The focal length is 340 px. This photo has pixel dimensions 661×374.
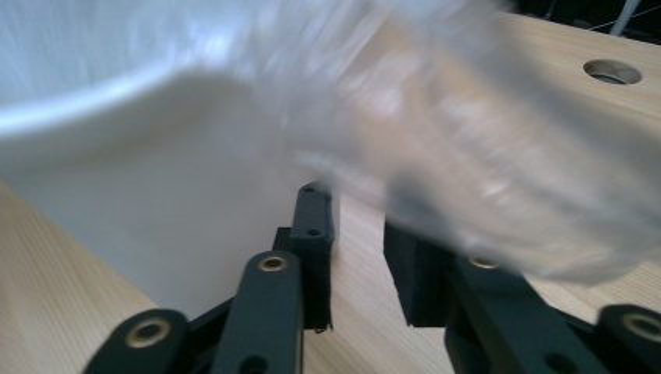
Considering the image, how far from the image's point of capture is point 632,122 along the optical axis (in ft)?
0.93

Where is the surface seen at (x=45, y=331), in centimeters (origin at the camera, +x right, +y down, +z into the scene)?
(-16.1, 8.1, 19.1)

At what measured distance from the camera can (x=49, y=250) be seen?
0.23 m

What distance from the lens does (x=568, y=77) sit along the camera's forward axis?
13.15 inches

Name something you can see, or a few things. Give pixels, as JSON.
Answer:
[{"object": "bin", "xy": [156, 194]}, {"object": "blurred bag", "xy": [476, 147]}]

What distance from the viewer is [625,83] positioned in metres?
0.32

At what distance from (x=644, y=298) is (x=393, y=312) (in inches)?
5.47

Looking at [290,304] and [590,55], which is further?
[590,55]

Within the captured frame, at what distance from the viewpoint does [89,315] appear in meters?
0.20

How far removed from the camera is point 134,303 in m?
0.20

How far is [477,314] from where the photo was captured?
6.0cm

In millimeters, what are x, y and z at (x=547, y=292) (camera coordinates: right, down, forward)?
(124, 59, 190)

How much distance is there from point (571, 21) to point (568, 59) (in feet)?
6.12

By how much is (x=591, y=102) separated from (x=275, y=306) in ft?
1.19

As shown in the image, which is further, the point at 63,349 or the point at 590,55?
the point at 590,55

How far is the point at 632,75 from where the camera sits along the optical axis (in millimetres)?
331

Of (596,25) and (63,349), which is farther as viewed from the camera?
(596,25)

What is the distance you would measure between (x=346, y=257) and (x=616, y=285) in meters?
0.15
